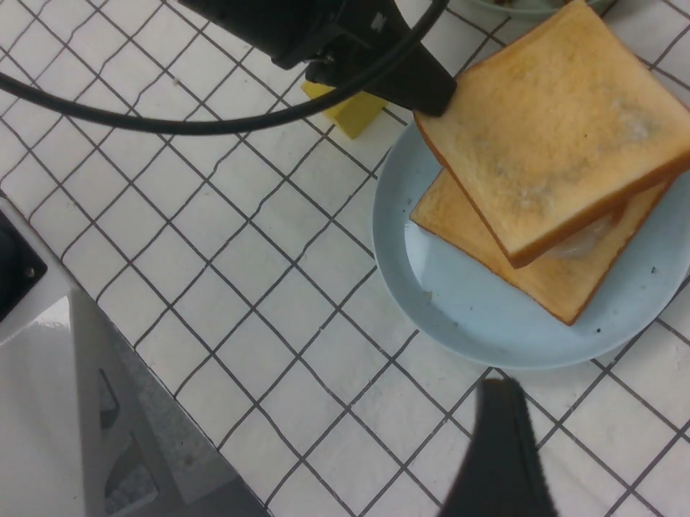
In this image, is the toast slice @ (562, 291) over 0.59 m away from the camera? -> No.
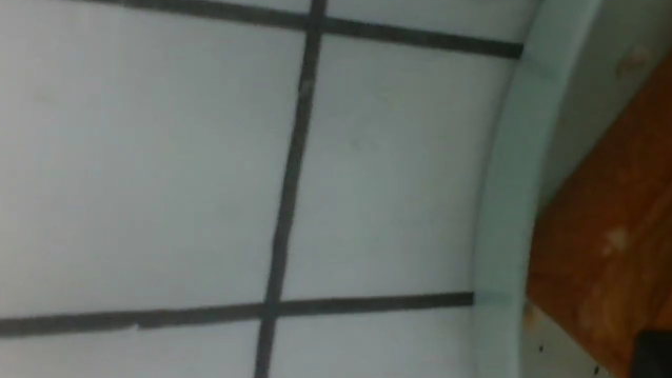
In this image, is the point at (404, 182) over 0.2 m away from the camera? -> No.
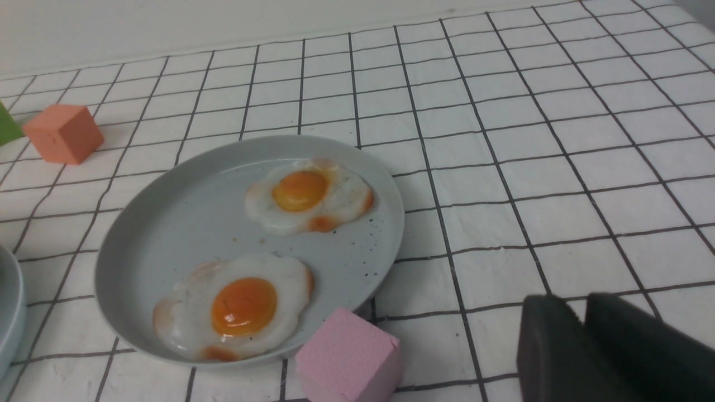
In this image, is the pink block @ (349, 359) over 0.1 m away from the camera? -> Yes.
